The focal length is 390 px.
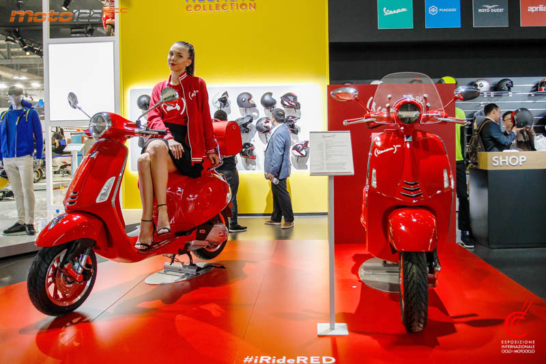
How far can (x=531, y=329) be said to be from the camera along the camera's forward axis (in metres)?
2.00

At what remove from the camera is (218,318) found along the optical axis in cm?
222

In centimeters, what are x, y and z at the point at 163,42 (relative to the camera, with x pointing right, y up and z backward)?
(-177, 226, -623)

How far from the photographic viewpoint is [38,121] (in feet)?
15.3

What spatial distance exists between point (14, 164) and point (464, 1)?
643 centimetres

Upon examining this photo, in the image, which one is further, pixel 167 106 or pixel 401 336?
pixel 167 106

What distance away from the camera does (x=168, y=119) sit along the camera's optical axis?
2846 mm

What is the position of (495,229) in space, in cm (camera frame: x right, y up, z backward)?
(227, -48, -393)

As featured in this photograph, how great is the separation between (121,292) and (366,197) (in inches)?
70.7

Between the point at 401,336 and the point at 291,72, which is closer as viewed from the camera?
the point at 401,336

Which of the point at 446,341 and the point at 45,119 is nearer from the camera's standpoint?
the point at 446,341

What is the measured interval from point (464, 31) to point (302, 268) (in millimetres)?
4682

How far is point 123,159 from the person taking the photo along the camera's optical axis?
246 cm

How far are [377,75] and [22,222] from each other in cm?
537

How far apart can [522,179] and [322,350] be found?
3249 mm

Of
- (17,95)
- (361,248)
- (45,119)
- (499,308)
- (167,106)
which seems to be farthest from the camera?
(45,119)

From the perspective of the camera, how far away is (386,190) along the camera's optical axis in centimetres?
218

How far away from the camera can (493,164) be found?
3.95 meters

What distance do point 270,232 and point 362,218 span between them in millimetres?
2320

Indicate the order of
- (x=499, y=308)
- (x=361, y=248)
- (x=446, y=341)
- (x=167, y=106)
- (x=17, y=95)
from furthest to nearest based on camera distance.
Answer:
(x=17, y=95)
(x=361, y=248)
(x=167, y=106)
(x=499, y=308)
(x=446, y=341)

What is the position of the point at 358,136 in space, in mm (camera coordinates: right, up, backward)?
(853, 449, -3846)

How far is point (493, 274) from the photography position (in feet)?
9.59

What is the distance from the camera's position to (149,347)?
6.21 feet
